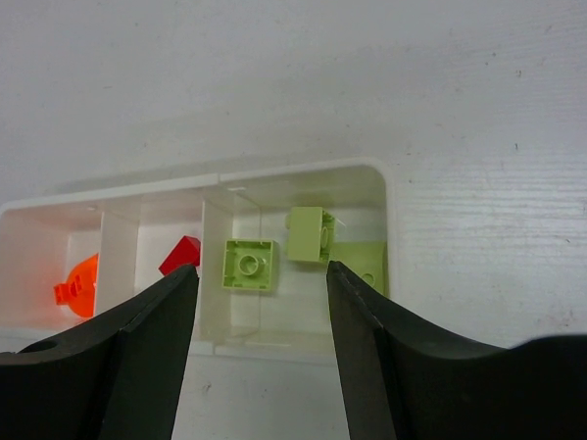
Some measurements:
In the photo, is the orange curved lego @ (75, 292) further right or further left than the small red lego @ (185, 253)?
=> left
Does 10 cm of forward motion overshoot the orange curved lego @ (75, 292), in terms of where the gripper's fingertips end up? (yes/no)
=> Yes
